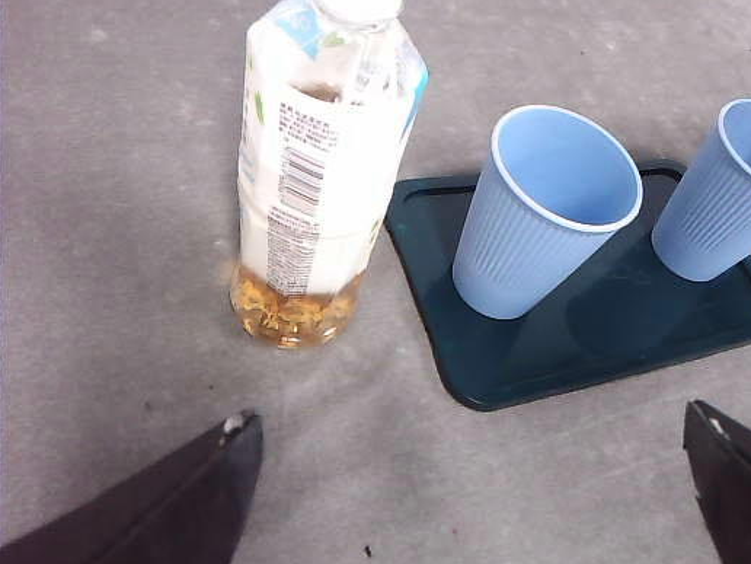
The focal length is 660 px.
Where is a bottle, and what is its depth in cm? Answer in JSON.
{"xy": [336, 76], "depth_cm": 22.2}
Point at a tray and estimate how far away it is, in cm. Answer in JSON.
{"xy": [625, 316], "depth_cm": 42.6}
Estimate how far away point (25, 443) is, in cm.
28.4
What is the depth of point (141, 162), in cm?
38.0
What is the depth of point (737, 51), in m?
0.677
